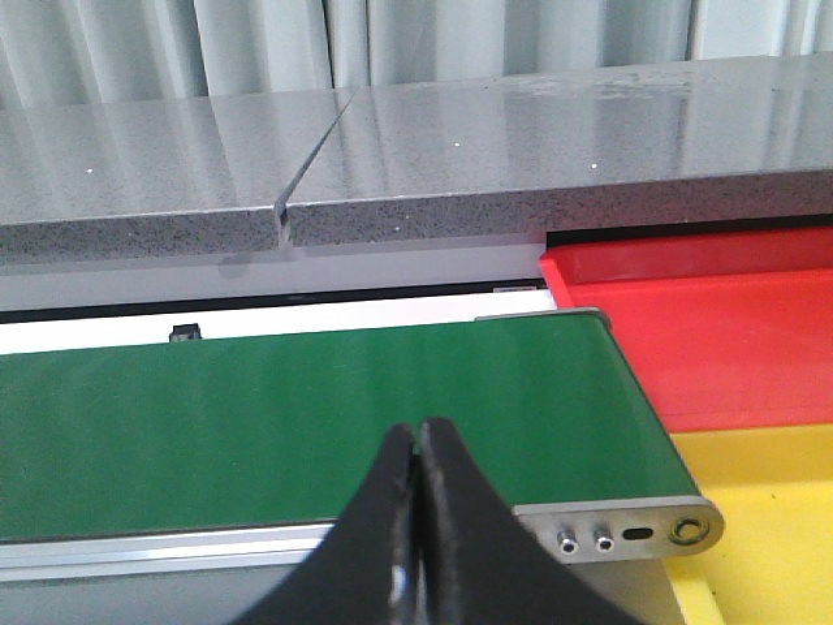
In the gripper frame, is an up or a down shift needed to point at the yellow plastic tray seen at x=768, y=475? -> Go down.
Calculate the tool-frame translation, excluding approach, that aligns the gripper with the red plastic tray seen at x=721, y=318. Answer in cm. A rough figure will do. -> It's 23 cm to the right and 12 cm down in the gripper's frame.
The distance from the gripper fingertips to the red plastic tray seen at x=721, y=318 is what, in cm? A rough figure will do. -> Approximately 44 cm.
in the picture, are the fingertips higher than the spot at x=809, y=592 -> Yes.
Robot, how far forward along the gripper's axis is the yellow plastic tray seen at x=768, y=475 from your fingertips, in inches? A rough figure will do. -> Roughly 7 in.
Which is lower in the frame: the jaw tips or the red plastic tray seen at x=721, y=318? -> In the frame, the jaw tips appear lower than the red plastic tray seen at x=721, y=318.
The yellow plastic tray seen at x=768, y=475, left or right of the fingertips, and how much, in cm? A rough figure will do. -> That's 18 cm to the right.
